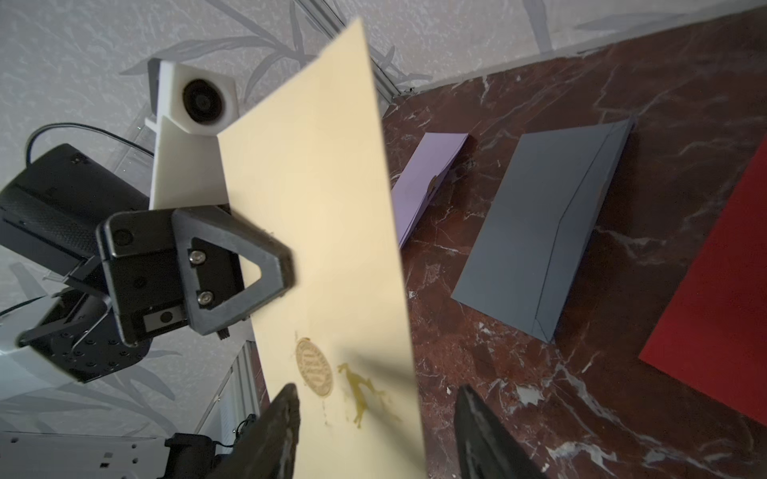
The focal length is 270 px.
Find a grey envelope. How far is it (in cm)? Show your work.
Position in the image: (539, 232)
Edges: (500, 320), (575, 127)
Apparent size = √((575 - 500)² + (320 - 127)²) = 207 px
Real size ≈ 22.0 cm
Depth = focal length · real size / apparent size = 270 · 22.0 / 207 = 28.7 cm
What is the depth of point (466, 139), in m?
0.43
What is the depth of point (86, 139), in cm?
47.7
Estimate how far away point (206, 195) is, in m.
0.16
